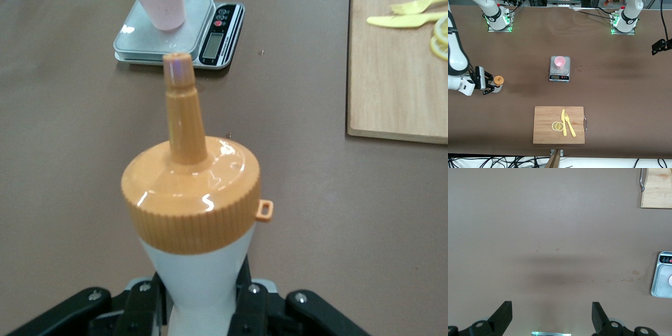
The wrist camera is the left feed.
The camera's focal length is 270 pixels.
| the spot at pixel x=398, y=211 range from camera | 309 mm |
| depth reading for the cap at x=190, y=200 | 81 mm |
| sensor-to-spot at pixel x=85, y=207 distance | 370 mm |
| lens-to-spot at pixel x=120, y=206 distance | 363 mm |
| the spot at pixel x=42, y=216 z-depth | 374 mm |
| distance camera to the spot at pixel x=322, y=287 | 289 mm |
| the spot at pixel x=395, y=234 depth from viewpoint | 300 mm |
